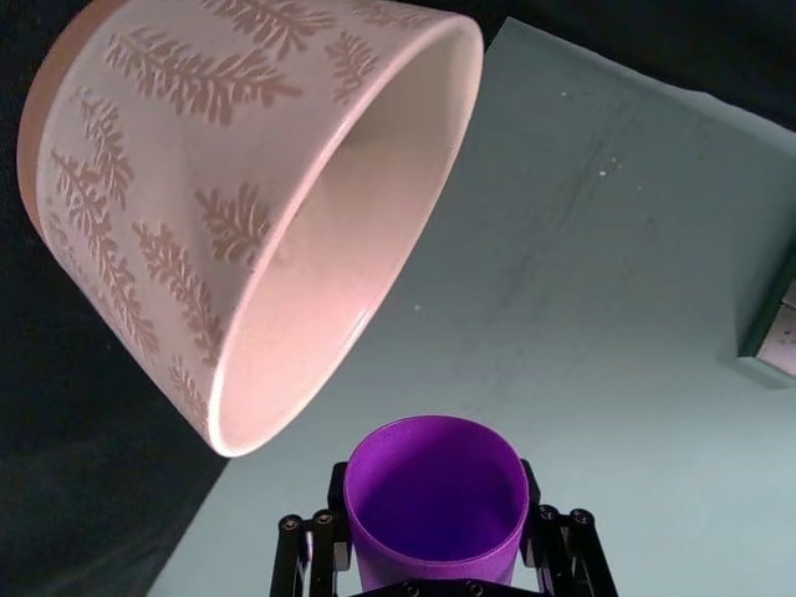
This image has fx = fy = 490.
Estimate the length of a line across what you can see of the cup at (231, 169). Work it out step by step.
True size ≈ 13.2 cm
Endpoints: (46, 60), (400, 269)
Size in the image = sqrt((400 - 46)^2 + (269 - 60)^2) = 411 px
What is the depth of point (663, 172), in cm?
73.0
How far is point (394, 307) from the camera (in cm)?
72.4
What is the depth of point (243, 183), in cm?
8.4
